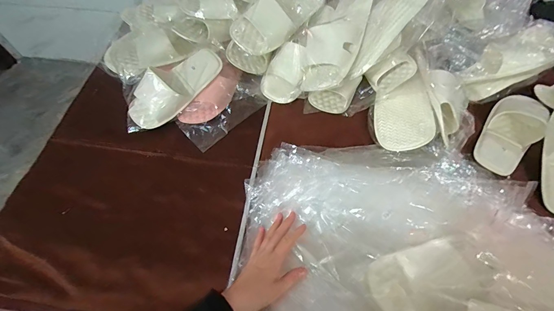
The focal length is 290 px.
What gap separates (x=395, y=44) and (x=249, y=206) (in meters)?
0.440

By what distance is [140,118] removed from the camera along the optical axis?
0.642 meters

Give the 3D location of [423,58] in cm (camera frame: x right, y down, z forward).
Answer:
(30.9, -20.6, 61.7)

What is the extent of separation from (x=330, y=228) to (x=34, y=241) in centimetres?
54.0

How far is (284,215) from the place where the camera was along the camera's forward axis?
1.699 ft

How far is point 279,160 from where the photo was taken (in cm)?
54.1

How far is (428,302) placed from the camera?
0.372 meters

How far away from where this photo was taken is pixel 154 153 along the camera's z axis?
2.025 ft

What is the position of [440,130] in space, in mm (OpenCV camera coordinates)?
(312, -47, 555)

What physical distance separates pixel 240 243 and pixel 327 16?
56.2 centimetres

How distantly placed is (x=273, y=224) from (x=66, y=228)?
0.394 meters

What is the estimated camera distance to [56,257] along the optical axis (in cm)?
52.7

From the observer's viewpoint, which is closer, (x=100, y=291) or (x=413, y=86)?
(x=100, y=291)

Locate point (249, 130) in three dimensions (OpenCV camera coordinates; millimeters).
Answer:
(-61, -54, 642)

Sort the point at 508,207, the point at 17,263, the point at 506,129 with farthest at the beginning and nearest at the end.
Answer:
the point at 506,129, the point at 17,263, the point at 508,207

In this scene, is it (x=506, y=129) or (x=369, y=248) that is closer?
(x=369, y=248)

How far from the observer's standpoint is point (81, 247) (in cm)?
53.1

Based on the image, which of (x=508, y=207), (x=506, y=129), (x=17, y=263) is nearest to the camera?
(x=508, y=207)

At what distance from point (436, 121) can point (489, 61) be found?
21.9cm

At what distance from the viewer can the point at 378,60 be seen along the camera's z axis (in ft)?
1.957

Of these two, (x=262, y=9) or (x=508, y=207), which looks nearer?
(x=508, y=207)

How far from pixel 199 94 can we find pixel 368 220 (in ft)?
1.437

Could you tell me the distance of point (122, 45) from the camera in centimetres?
66.7
